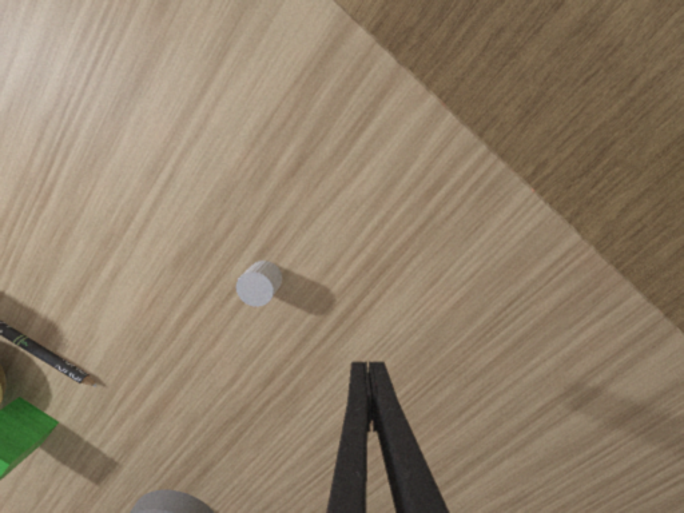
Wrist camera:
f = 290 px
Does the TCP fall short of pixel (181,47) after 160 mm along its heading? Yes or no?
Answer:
no
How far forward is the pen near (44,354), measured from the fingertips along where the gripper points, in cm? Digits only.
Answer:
8.7
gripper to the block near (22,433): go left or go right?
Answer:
left
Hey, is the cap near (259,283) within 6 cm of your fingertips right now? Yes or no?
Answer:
no
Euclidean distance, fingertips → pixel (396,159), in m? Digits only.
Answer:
0.127
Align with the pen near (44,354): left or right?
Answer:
left
